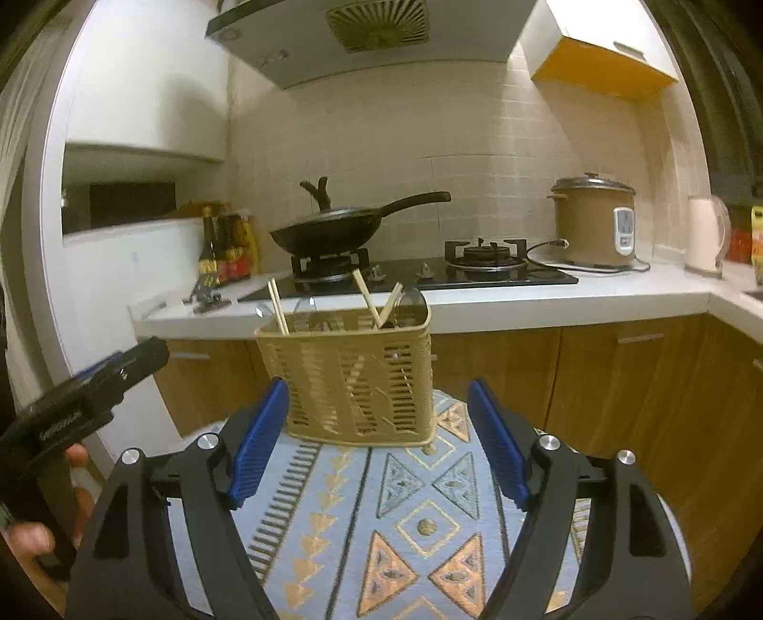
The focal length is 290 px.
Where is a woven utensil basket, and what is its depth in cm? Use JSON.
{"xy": [358, 384], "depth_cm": 28.9}
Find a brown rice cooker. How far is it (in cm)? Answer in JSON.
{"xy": [594, 207], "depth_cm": 57.2}
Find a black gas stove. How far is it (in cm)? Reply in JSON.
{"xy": [467, 265], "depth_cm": 68.5}
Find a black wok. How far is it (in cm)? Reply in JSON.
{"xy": [332, 231], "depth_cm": 67.0}
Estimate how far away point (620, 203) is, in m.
0.531
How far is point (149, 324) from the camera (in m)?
0.576
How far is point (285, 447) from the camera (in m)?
0.326
